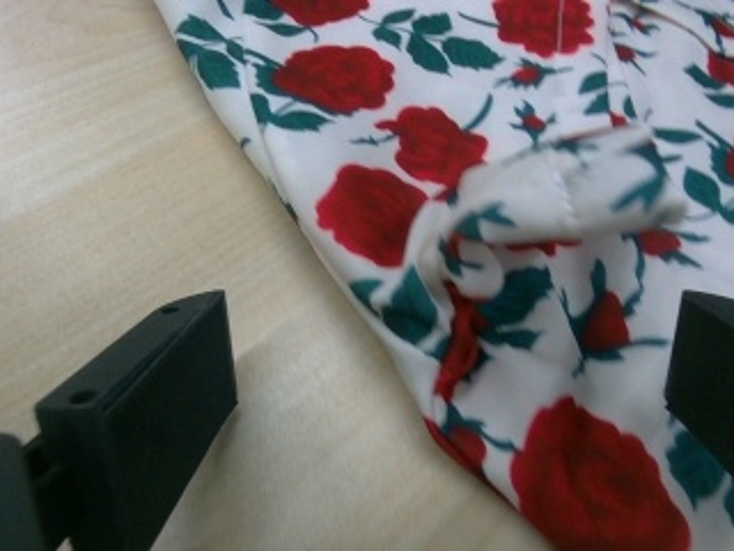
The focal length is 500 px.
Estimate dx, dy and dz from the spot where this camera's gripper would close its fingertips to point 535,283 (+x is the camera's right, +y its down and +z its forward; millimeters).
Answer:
(20, -6, 1)

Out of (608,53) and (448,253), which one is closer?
(448,253)

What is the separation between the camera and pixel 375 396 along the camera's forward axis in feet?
0.337

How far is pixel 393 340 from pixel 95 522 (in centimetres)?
5.4

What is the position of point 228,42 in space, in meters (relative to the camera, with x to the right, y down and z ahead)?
(-0.039, -0.067, 0.146)

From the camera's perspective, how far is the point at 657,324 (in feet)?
0.367

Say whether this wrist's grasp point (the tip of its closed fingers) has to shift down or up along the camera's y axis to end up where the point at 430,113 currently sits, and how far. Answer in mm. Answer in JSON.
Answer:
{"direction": "up", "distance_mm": 55}

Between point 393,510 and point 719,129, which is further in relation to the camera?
point 719,129

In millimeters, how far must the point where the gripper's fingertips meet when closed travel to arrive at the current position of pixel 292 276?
37

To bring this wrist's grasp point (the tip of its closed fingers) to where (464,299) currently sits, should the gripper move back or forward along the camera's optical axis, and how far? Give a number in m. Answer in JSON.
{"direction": "back", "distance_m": 0.020}

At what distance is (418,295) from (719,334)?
0.159 feet

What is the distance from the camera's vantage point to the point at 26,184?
0.129 m

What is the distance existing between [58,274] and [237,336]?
43 millimetres

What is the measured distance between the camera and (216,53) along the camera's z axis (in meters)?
0.142

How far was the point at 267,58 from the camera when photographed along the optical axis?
0.142 m

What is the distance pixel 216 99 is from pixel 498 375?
10.1 centimetres

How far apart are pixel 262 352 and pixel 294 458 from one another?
0.023 metres

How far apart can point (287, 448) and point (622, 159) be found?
78 millimetres

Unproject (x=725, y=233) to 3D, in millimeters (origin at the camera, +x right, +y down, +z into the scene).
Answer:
(97, -12, 126)

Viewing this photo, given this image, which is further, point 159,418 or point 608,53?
point 608,53

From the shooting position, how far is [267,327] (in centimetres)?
11.0

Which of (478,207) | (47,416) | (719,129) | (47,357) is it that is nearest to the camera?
(47,416)

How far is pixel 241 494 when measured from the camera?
9.3 centimetres

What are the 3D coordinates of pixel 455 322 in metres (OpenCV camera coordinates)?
(0.017, 0.009, 0.095)

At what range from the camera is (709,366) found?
73 millimetres

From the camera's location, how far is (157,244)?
12.1 cm

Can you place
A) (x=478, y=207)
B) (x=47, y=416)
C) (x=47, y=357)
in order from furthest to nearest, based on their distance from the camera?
(x=47, y=357)
(x=478, y=207)
(x=47, y=416)
